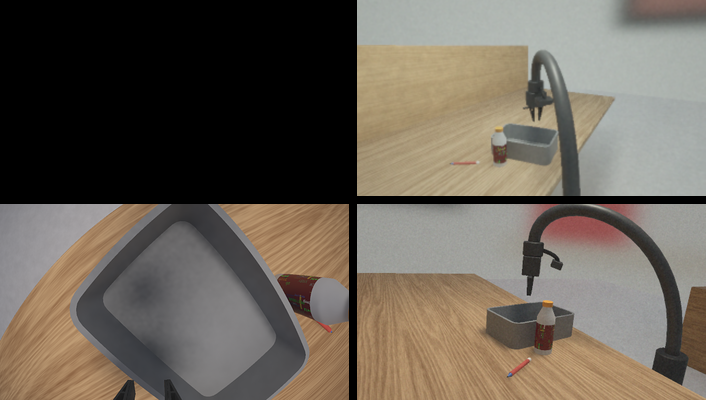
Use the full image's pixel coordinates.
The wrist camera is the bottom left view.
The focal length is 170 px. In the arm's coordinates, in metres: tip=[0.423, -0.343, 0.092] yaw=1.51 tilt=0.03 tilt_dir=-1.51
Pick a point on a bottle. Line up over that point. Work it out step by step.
Bottle: at (323, 299)
Where the gripper would land: (156, 333)
Error right in the image ~ 0.173 m
Error up in the image ~ 0.070 m
Image right, in the arm's axes = (cos(yaw), sin(yaw)) = (cos(1.51), sin(1.51)) = (0.061, 0.998)
Image up, in the arm's axes = (-sin(yaw), cos(yaw)) = (-0.998, 0.061)
Move = error right * image right + error up * image up = 0.173 * (0.061, 0.998) + 0.070 * (-0.998, 0.061) = (-0.059, 0.177) m
Target = tip + move = (0.423, -0.343) + (-0.059, 0.177) = (0.364, -0.166) m
Length of the move = sqrt((-0.059)**2 + 0.177**2) = 0.187 m
Lined up to begin with (within 0.02 m)? 0.187 >= 0.02, so no
